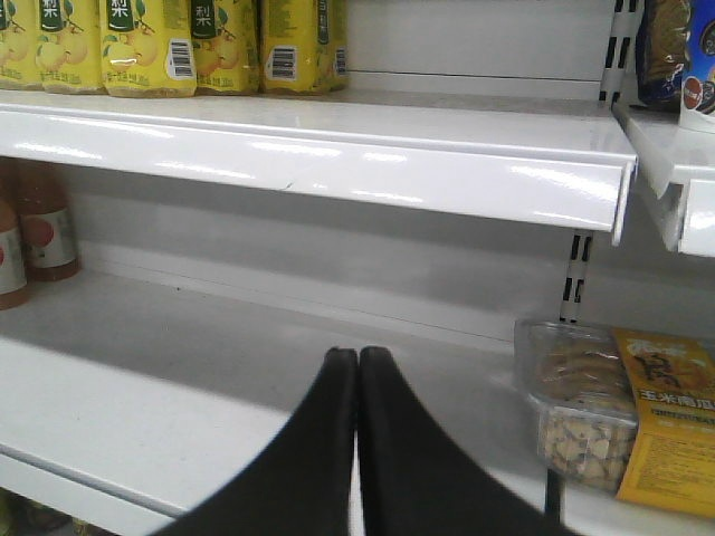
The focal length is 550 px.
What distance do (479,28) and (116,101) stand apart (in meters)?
0.36

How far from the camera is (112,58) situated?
41.5cm

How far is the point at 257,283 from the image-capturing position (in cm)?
76.7

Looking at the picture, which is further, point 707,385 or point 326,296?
point 326,296

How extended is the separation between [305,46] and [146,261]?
47.5 cm

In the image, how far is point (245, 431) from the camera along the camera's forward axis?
1.716ft

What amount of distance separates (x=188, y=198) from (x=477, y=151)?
587 millimetres

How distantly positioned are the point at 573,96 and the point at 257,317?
0.46 m

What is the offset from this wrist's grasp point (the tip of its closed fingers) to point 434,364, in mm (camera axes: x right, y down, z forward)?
(90, 101, 514)

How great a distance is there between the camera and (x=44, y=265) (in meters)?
0.84

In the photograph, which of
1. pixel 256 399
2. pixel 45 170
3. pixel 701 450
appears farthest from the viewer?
pixel 45 170

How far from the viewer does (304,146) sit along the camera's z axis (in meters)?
0.28

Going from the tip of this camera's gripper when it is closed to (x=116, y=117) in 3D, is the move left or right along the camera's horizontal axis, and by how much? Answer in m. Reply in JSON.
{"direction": "left", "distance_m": 0.142}

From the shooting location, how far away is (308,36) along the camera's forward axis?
19.84 inches

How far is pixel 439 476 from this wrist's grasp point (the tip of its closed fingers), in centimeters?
5.1

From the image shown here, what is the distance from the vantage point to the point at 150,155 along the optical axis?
1.047 feet

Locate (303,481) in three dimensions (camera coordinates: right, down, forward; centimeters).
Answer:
(-0.7, 2.9, 6.9)

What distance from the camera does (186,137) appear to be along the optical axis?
1.017 ft

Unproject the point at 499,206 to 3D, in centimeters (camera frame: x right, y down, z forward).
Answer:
(6.6, -2.0, 25.3)

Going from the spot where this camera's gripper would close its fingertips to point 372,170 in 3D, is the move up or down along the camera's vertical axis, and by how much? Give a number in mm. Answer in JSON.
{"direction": "up", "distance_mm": 70}

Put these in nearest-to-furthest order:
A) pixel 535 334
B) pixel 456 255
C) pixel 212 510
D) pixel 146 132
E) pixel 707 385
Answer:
pixel 212 510, pixel 146 132, pixel 707 385, pixel 535 334, pixel 456 255

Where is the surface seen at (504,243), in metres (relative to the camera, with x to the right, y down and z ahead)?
(0.166, -0.008, 0.617)

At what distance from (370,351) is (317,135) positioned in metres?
0.19

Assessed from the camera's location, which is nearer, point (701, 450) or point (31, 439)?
point (701, 450)

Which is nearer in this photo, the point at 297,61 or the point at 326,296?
the point at 297,61

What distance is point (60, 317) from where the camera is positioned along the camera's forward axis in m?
0.74

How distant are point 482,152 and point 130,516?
39.1cm
